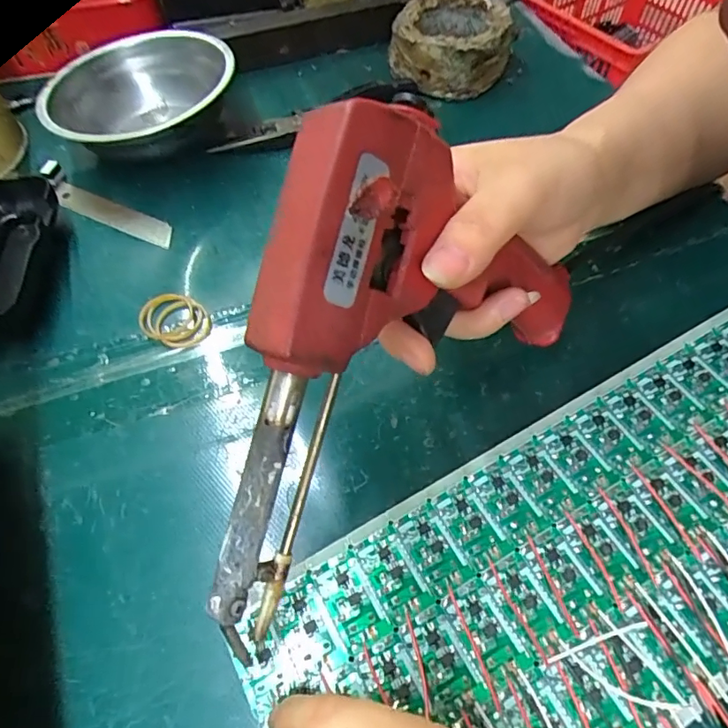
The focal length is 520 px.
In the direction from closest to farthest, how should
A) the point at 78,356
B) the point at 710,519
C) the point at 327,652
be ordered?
the point at 327,652 → the point at 710,519 → the point at 78,356

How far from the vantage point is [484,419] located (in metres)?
0.251

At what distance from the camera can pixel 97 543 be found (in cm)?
22.7

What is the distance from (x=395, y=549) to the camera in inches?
8.34

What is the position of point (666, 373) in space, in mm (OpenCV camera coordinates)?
(148, 5, 252)

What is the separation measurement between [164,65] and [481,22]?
9.62 inches

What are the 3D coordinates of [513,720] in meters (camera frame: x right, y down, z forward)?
(0.053, 0.125, 0.181)

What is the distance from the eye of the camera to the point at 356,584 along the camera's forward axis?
0.205 m

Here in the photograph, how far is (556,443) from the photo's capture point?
234mm

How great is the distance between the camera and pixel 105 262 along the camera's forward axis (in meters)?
0.311

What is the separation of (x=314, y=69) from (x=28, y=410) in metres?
0.325

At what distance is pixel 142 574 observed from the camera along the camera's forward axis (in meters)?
0.220

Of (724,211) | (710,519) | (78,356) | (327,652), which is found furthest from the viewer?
(724,211)

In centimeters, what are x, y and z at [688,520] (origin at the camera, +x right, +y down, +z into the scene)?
(13.5, 6.5, 21.4)

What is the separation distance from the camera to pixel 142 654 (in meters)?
0.204

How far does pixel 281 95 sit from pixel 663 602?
388 mm

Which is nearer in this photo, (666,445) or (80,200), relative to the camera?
(666,445)

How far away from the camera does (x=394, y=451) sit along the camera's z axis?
24.7 cm

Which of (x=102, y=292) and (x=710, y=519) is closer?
(x=710, y=519)

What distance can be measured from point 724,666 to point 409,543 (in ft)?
0.395

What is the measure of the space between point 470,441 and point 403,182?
13.2cm

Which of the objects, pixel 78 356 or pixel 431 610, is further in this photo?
pixel 78 356

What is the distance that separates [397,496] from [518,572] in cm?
6.0
